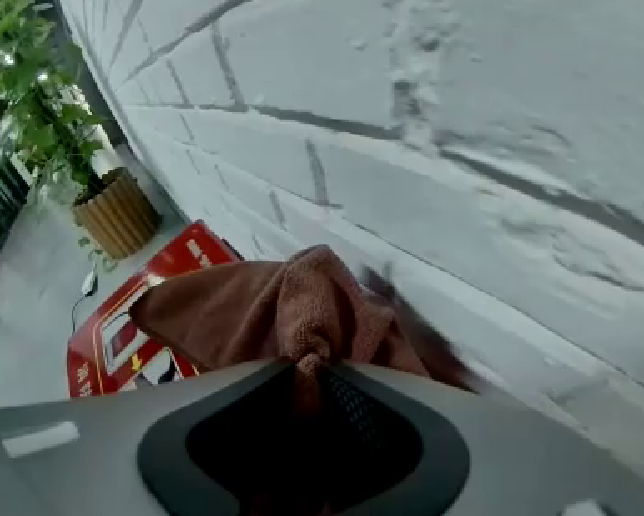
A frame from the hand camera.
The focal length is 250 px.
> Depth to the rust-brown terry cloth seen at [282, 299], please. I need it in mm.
approx. 121 millimeters
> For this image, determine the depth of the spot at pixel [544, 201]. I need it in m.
approx. 0.062 meters
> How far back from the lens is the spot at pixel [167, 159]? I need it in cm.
approx. 55.4 centimeters
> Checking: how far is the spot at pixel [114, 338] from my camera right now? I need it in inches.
approx. 6.7 inches
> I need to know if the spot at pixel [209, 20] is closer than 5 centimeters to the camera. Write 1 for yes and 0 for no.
0
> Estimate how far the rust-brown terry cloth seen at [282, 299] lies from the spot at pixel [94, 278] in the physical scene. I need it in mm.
approx. 1677 millimeters
